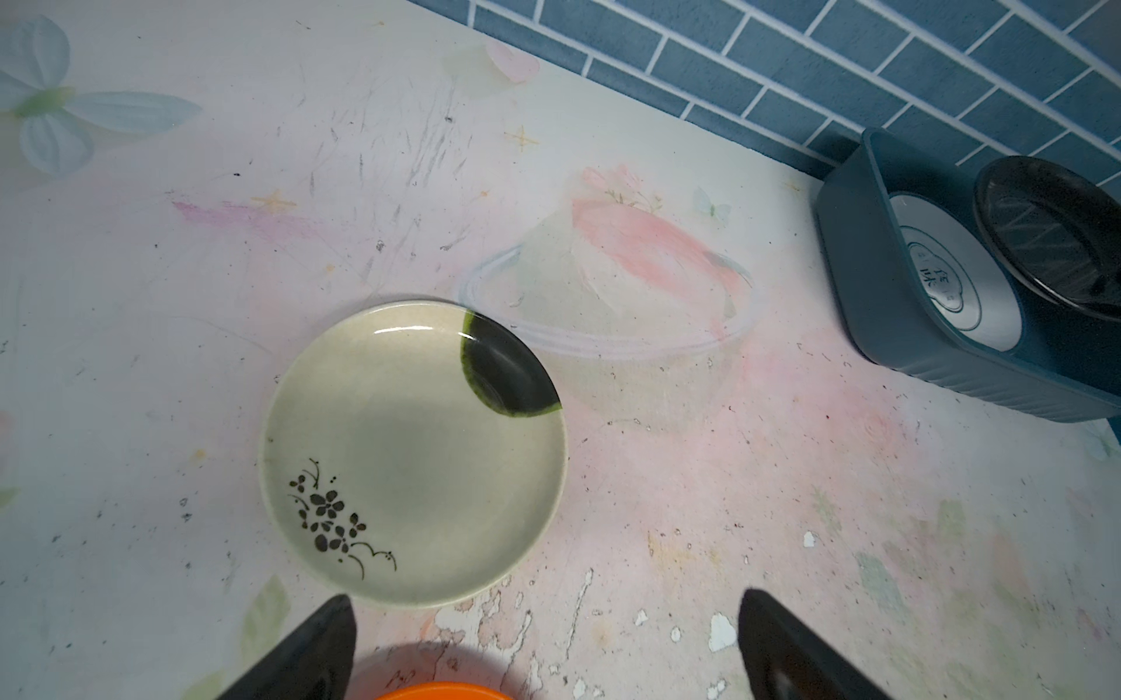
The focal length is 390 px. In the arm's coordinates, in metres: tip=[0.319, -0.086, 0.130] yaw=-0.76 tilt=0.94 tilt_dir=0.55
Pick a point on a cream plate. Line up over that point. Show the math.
Cream plate: at (412, 455)
Where the gripper would land: (465, 595)
Gap right in the picture: about -0.032 m
Gap up in the picture: about 0.065 m
Picture right, in the arm's axes = (cos(yaw), sin(yaw)) = (cos(-0.76), sin(-0.76)) = (0.725, -0.689)
Picture up, in the arm's axes = (-sin(yaw), cos(yaw)) = (0.689, 0.725)
Move = gap right * picture right + gap up * picture up = -0.032 * (0.725, -0.689) + 0.065 * (0.689, 0.725) = (0.022, 0.069) m
Target = tip + move = (0.319, -0.086) + (0.022, 0.069) = (0.341, -0.017) m
Distance to move = sqrt(0.022^2 + 0.069^2) = 0.072 m
Already lined up (within 0.02 m)? 0.072 >= 0.02, so no
